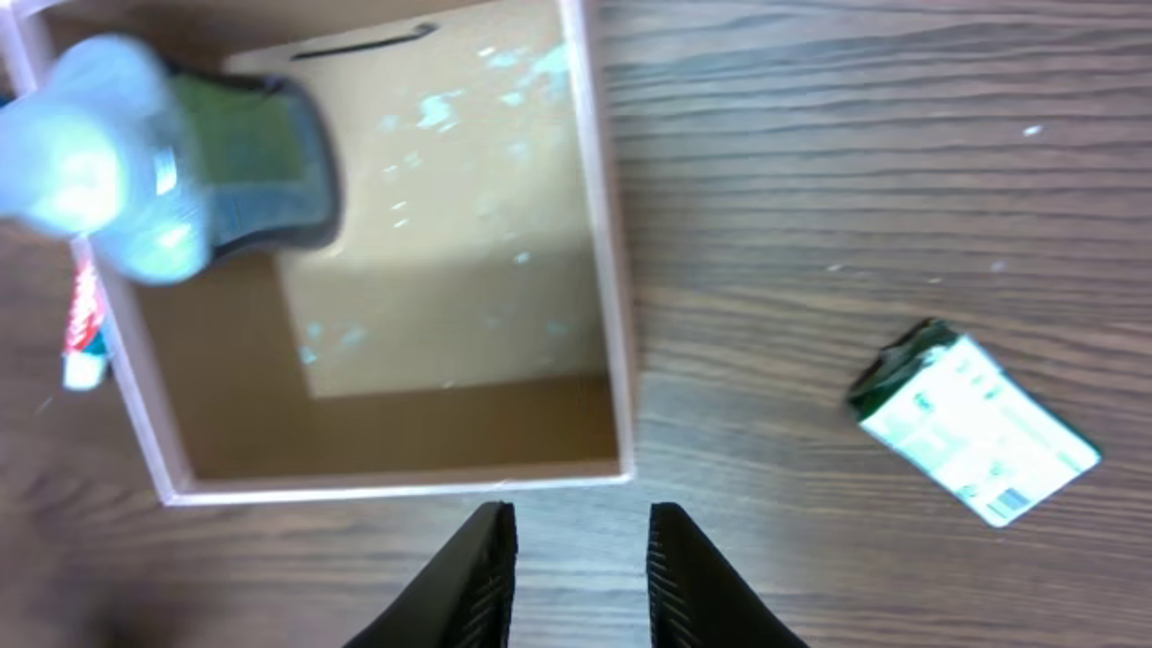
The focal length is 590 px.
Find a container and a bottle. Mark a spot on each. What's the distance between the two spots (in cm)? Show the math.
Container: pixel (398, 362), depth ≈ 31.5 cm
Bottle: pixel (166, 161), depth ≈ 19.6 cm
Gap in the image plane ≈ 8.8 cm
Depth gap = 31.5 − 19.6 = 11.9 cm
Total distance = √(gap in the image plane² + depth gap²) = √(8.8² + 11.9²) = 14.8 cm
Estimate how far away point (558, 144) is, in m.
0.274
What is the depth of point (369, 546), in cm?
35.0
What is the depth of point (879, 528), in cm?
29.9
